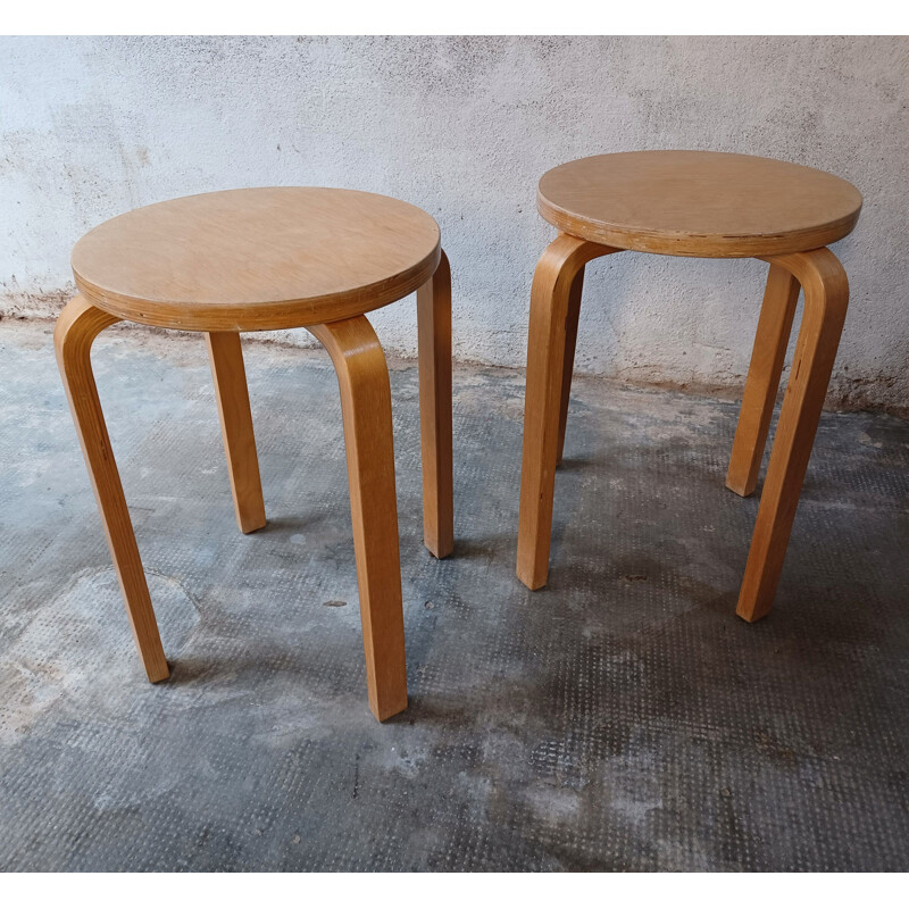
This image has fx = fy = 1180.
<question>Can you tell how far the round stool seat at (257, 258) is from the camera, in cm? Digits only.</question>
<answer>112</answer>
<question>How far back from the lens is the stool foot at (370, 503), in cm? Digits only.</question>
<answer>113</answer>
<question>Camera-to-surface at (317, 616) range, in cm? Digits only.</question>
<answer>141</answer>
